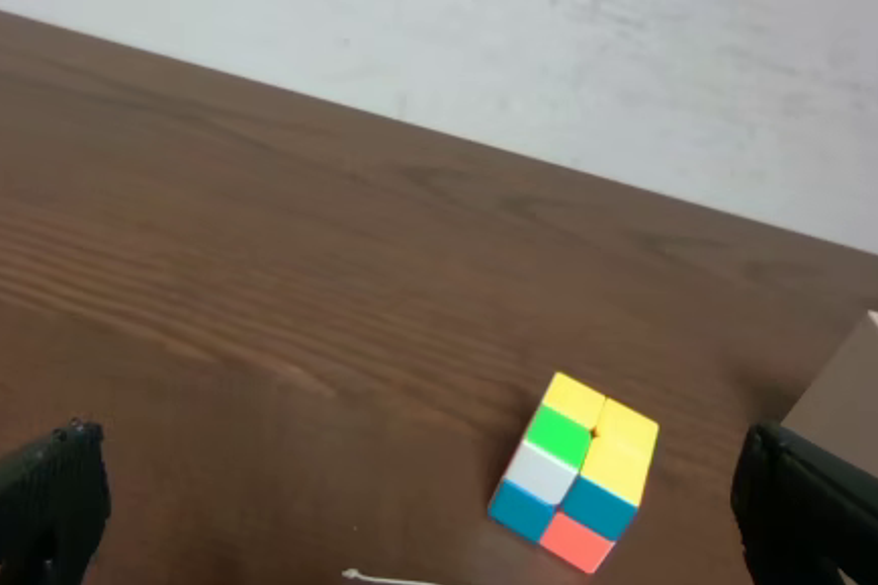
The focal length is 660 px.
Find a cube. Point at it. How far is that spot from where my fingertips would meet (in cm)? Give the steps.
Where the fingertips would meet: pixel (404, 459), depth ≈ 9.5 cm
Cube: pixel (565, 500), depth ≈ 26.1 cm
Ahead = object depth - fingertip depth = 26.1 - 9.5 = 16.6 cm
Right of the fingertips ≈ 6.2 cm
Down from the fingertips ≈ 7.6 cm
Straight-line distance = sqrt(ahead^2 + right^2 + down^2) = sqrt(16.6^2 + 6.2^2 + 7.6^2) = 19.3 cm
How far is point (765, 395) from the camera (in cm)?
40.5
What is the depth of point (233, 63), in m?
0.62
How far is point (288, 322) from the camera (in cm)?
35.8
